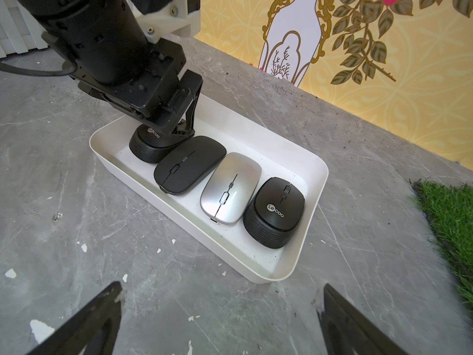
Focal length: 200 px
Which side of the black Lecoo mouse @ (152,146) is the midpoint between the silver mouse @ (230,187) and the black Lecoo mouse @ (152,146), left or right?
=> Right
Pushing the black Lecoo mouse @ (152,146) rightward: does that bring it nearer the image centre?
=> Yes
